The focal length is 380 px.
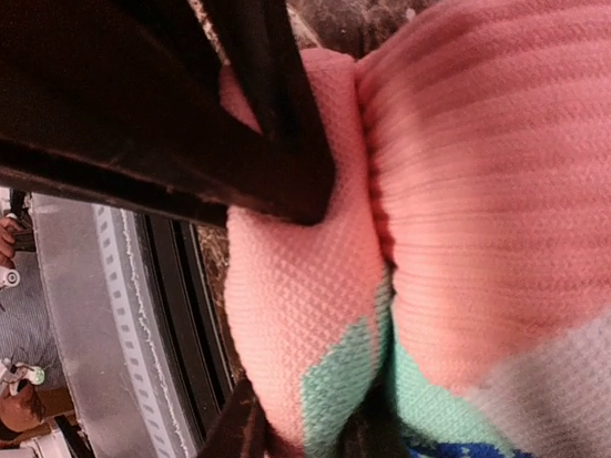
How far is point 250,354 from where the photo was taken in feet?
0.221

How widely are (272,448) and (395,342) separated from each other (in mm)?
32

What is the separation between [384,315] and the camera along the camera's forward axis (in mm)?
65

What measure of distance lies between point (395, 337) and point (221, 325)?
0.300ft

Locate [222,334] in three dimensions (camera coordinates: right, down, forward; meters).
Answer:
(-0.032, 0.041, 0.141)

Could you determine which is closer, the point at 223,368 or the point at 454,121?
the point at 454,121

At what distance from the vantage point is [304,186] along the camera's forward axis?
6.0cm

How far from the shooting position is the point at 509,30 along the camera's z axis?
1.75 inches

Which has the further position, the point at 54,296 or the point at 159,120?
the point at 54,296

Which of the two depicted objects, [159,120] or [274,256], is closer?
[159,120]

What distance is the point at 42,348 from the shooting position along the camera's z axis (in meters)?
0.734

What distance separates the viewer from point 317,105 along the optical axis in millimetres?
65

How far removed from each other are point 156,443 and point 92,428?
0.982 feet

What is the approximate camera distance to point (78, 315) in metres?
0.321

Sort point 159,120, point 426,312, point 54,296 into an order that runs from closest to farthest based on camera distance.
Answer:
point 159,120
point 426,312
point 54,296

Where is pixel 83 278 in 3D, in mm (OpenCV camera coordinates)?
(-186, 42, 280)

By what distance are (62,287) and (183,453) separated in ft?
0.910

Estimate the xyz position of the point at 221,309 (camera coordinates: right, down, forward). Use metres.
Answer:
(-0.032, 0.031, 0.139)

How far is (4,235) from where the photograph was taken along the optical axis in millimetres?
563

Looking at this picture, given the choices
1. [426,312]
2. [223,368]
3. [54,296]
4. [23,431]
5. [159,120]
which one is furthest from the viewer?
[23,431]

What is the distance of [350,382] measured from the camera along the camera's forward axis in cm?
6.3

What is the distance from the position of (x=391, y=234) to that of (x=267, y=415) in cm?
4.0

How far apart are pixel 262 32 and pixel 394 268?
0.047 meters
